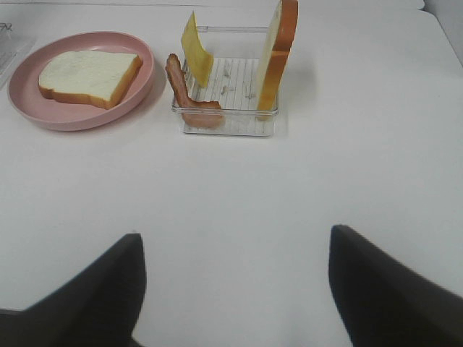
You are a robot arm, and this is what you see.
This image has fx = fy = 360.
(1) Would you mind estimating how wide the bread slice at column 92, row 77 is in inches?
Solution: 5.0 inches
(2) How far are the yellow cheese slice at column 200, row 61 and the pink plate at column 52, row 115 from each other in inches?
Solution: 8.7 inches
